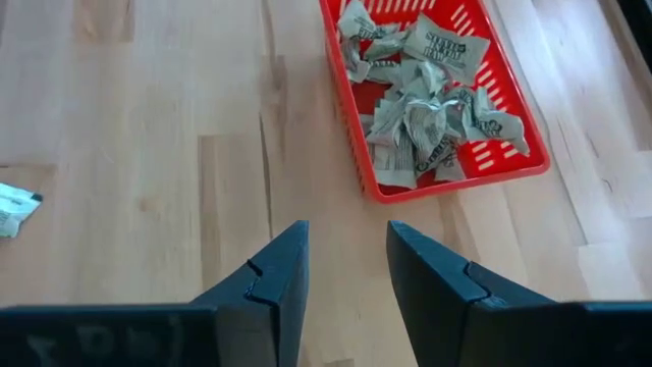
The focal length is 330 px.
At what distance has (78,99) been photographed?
226 mm

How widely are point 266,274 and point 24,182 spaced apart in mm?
222

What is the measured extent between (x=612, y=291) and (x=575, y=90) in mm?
166

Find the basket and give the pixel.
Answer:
(464,173)

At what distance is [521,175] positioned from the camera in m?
0.190

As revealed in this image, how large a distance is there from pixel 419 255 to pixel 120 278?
19.1 cm

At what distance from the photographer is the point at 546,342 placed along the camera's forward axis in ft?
0.132

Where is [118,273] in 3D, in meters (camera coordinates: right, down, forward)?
(-0.123, 0.056, 0.198)

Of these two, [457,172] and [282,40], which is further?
[282,40]

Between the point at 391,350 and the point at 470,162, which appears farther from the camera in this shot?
the point at 470,162

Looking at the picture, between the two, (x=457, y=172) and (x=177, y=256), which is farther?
(x=457, y=172)

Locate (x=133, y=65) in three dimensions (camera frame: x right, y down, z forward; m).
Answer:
(-0.137, -0.084, 0.239)

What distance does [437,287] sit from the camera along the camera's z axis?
0.227ft

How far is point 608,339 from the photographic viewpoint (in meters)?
0.036

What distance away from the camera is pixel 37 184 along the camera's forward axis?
206 millimetres

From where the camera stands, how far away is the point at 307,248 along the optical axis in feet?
0.309

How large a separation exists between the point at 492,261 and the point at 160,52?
283 millimetres

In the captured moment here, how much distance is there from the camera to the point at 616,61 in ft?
0.993
